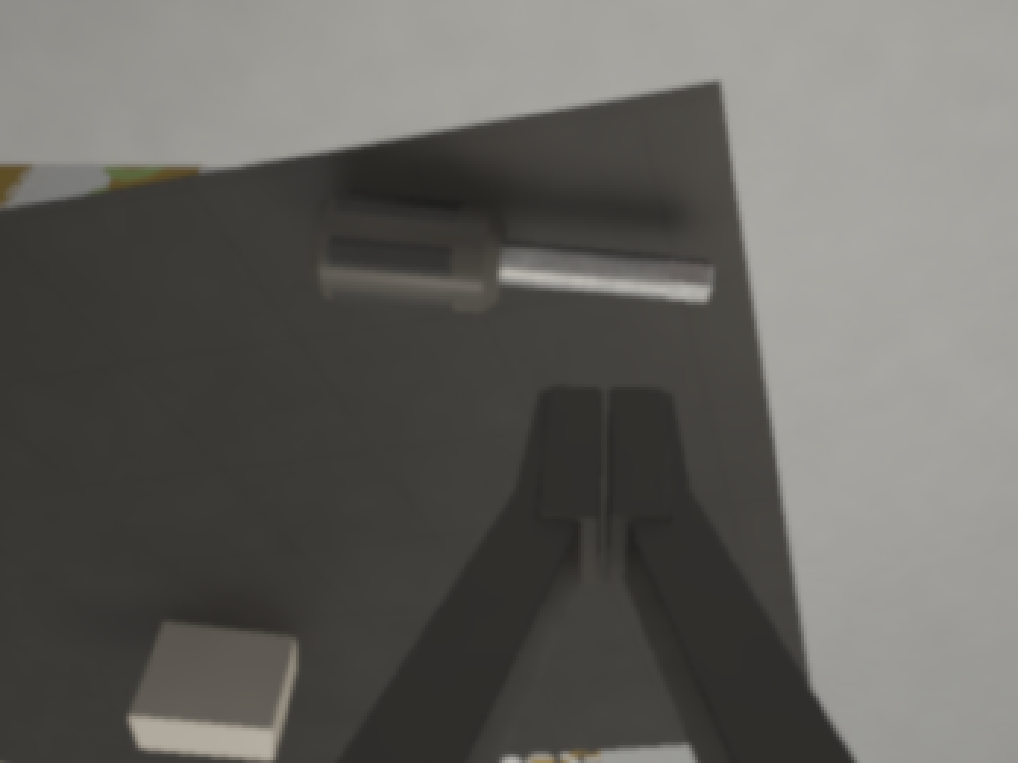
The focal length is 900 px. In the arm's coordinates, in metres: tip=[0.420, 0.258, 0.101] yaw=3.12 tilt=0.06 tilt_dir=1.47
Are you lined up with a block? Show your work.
Block: at (215, 691)
Going straight down, the gripper lands at: (611, 152)
Offset right in the image ≈ -0.150 m
Offset up in the image ≈ -0.239 m
Image right, in the arm's axes = (cos(yaw), sin(yaw)) = (cos(3.12), sin(3.12)) = (-1.000, 0.022)
Image up, in the arm's axes = (-sin(yaw), cos(yaw)) = (-0.022, -1.000)
Move = offset right × image right + offset up × image up = -0.150 × (-1.000, 0.022) + (-0.239) × (-0.022, -1.000) = (0.155, 0.236) m
Target = tip + move = (0.420, 0.258) + (0.155, 0.236) = (0.575, 0.494) m
Distance to move = √(0.155² + 0.236²) = 0.282 m
Lined up (within 0.02 m)? 0.282 ≥ 0.02, so no
